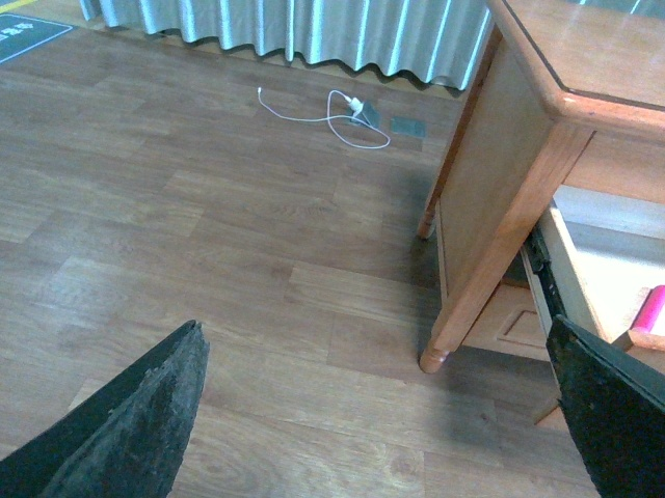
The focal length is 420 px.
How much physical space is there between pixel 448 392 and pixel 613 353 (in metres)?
0.670

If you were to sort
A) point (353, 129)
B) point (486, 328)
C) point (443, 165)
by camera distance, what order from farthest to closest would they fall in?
point (353, 129) → point (443, 165) → point (486, 328)

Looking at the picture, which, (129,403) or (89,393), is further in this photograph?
(89,393)

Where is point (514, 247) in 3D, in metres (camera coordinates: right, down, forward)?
(0.214, -0.008, 0.484)

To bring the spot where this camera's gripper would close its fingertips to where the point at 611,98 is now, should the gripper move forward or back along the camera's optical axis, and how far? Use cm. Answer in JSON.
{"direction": "forward", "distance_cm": 25.0}

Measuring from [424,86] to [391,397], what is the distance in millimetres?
1357

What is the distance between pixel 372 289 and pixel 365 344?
13.8 centimetres

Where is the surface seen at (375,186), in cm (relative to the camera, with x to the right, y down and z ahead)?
(11.7, -18.5, 112.0)

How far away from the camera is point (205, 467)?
1.871 feet

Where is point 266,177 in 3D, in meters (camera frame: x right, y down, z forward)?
(-0.171, -0.200, 1.079)

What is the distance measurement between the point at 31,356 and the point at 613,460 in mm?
797

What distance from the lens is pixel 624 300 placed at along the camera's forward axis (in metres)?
0.472

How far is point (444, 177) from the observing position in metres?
0.849

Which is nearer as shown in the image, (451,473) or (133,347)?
(451,473)

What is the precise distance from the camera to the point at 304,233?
37.40 inches

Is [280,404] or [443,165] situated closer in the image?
[280,404]

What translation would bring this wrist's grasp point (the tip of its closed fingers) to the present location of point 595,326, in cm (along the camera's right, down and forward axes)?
(20.6, 3.7, 23.3)

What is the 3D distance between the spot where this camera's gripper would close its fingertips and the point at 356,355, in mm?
652

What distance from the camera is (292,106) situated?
4.560 feet

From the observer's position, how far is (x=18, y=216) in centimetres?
87.5

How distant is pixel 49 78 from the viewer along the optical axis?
1309 millimetres

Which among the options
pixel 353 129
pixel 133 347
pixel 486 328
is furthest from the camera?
pixel 353 129

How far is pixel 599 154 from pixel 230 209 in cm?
76.8

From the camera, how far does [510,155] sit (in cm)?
47.4

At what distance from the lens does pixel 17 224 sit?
2.814ft

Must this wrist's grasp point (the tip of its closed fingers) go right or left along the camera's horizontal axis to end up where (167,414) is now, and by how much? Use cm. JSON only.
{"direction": "left", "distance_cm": 4.2}

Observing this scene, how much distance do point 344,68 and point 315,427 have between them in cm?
146.3
